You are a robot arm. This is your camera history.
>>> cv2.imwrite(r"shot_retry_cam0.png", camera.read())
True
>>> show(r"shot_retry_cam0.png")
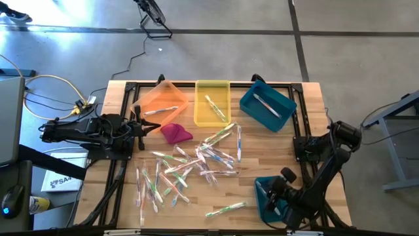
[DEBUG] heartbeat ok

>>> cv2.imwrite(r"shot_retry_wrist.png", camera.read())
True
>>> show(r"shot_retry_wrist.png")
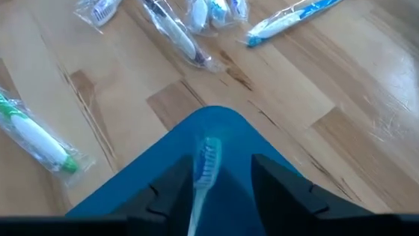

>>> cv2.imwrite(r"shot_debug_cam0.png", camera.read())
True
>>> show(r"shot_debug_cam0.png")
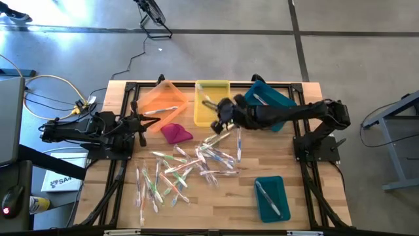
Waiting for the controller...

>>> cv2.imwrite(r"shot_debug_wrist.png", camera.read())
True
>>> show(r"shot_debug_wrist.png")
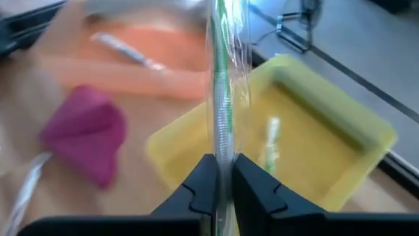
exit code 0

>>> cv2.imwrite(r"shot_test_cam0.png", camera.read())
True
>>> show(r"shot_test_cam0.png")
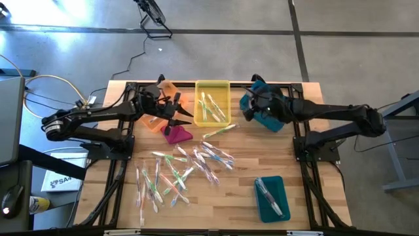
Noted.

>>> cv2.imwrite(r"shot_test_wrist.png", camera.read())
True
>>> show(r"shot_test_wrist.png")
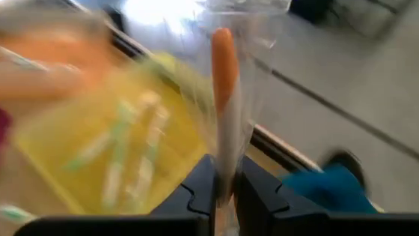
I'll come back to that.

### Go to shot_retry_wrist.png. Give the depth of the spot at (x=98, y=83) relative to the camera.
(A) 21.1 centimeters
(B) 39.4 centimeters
A

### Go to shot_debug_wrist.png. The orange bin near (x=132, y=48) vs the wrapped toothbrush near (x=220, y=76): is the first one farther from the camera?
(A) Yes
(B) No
A

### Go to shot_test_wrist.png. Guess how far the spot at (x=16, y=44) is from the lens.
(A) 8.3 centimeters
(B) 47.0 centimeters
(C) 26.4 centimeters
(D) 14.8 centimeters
B

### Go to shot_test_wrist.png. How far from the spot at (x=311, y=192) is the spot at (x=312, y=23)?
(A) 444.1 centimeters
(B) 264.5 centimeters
B

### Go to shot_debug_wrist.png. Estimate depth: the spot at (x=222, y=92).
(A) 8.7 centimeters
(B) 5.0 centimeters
A

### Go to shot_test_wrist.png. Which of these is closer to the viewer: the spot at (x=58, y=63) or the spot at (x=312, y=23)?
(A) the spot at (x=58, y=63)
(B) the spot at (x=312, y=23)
A

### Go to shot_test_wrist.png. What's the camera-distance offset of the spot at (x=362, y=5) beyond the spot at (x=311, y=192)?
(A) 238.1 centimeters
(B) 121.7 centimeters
A

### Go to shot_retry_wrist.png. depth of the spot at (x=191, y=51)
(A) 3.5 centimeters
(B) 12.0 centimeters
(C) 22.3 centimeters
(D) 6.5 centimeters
C

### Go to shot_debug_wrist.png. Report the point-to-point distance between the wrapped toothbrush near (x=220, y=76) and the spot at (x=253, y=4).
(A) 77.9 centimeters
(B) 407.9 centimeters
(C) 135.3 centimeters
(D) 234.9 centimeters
D

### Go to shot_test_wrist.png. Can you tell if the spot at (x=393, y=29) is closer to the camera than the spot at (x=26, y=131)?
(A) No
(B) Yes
A

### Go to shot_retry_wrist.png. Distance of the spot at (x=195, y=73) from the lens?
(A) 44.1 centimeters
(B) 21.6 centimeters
B

